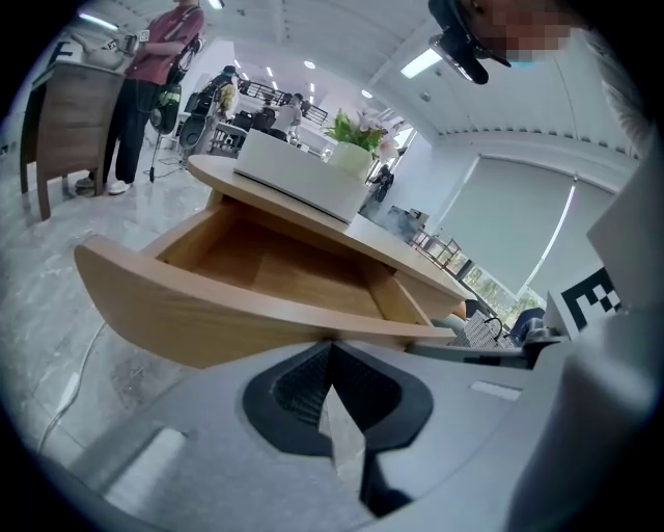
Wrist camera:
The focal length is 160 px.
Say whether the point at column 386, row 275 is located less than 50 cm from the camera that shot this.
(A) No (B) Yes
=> (B)
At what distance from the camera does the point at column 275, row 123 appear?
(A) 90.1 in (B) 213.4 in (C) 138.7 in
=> (A)
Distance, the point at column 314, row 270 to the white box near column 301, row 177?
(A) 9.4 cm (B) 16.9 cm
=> (B)
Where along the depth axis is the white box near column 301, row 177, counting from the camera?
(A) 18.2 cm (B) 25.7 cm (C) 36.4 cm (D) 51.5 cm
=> (B)
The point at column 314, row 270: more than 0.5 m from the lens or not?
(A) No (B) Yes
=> (A)
